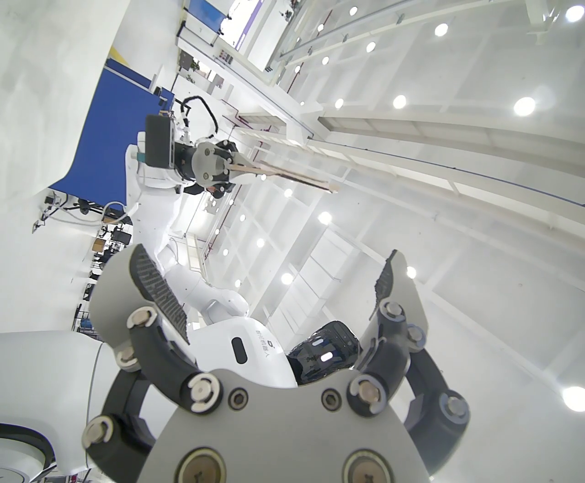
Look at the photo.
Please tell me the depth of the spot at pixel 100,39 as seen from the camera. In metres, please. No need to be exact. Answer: ~0.41 m
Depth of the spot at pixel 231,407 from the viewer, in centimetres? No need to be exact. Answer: ~6 cm
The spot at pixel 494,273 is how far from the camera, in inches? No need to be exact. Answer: ~127 in
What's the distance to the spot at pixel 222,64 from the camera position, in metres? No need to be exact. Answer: ~5.72 m
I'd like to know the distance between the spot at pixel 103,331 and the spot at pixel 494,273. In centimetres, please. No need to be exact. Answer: ~461 cm
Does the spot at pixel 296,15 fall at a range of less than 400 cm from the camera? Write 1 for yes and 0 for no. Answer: 0
